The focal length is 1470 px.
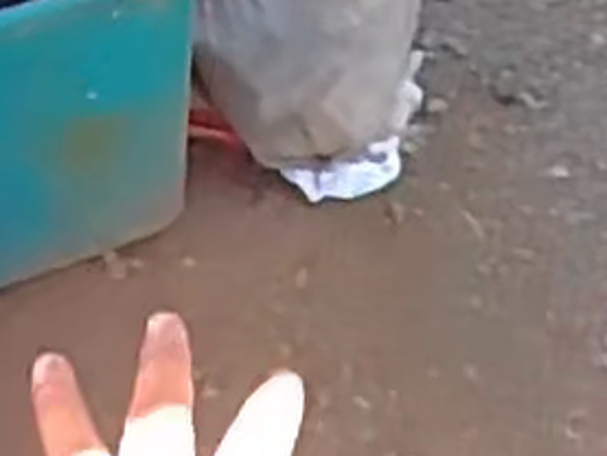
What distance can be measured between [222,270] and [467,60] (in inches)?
21.94

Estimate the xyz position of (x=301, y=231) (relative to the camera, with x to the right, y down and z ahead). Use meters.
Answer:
(-0.003, 0.004, 1.758)

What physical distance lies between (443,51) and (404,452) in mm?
723

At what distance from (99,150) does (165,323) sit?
3.569ft

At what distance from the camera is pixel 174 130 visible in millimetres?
1596

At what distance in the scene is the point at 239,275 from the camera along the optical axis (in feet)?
5.516

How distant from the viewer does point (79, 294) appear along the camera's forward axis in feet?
5.394

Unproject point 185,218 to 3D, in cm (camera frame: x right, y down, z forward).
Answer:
(-13.9, -1.2, 172.6)

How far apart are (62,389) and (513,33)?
1.720 metres

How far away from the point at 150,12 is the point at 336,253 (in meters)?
0.479

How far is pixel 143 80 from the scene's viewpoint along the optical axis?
1.506m

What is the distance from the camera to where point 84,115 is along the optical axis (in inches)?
58.69

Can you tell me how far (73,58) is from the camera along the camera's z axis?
1.427m

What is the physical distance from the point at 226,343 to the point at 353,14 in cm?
41.2

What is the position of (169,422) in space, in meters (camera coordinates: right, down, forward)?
(-0.039, 0.057, 0.434)

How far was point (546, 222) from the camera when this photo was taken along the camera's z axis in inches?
71.57

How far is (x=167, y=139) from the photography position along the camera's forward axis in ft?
5.244

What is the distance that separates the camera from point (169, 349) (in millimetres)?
459
